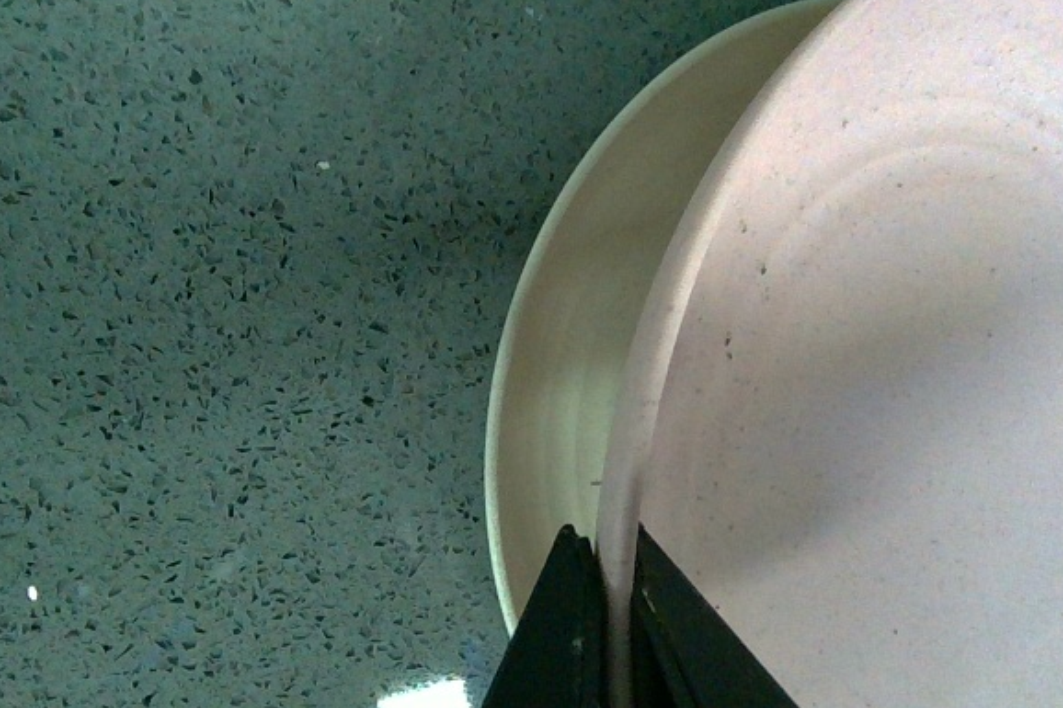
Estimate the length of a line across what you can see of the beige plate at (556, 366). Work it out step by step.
True size ≈ 12.3 cm
Edges: (489, 548), (733, 27)
Size in pixels = √((733 − 489)² + (548 − 27)²) = 575 px
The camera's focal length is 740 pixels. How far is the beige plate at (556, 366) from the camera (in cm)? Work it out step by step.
Depth = focal length × true size / size in pixels = 740 × 12.3 / 575 = 15.8 cm
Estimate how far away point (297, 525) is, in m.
0.161
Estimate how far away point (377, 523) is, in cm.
16.7
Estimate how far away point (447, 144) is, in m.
0.169
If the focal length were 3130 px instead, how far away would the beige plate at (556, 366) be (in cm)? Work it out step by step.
Depth = focal length × true size / size in pixels = 3130 × 12.3 / 575 = 67.0 cm
